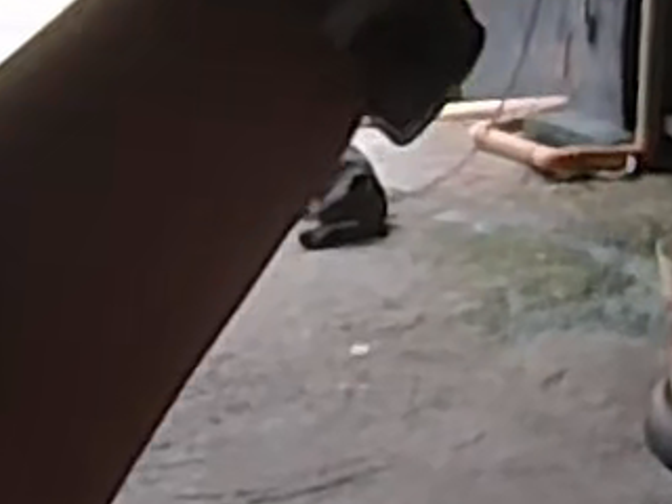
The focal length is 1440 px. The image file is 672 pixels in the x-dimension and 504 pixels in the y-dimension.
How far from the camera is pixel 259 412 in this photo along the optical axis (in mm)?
2612

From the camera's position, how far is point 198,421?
2612 millimetres

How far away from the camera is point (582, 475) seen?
2458 mm

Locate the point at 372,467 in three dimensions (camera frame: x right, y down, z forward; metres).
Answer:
(0.060, 0.351, 2.337)

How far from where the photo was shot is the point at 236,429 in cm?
256.5

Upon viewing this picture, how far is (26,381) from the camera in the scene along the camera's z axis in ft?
0.865

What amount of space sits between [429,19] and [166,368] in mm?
81

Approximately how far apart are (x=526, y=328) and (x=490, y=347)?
13.9cm

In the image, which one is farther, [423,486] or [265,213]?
[423,486]

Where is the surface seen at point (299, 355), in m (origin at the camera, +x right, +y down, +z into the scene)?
(-0.071, 0.204, 2.824)

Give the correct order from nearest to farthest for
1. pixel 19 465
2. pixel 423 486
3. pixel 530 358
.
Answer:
pixel 19 465
pixel 423 486
pixel 530 358

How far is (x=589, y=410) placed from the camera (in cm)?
260.3

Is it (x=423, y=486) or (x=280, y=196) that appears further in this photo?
(x=423, y=486)

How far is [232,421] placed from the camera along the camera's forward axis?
259.0cm

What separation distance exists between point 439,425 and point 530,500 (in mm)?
289

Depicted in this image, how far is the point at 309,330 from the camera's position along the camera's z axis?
2.938 m

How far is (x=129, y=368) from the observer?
269 mm

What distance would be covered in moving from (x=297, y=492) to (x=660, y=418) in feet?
3.088

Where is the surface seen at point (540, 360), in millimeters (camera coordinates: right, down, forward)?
(400, 212, 2791)

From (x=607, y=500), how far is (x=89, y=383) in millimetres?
2205

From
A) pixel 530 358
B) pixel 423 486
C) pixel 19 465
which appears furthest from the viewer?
pixel 530 358

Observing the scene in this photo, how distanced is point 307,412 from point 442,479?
0.402 meters
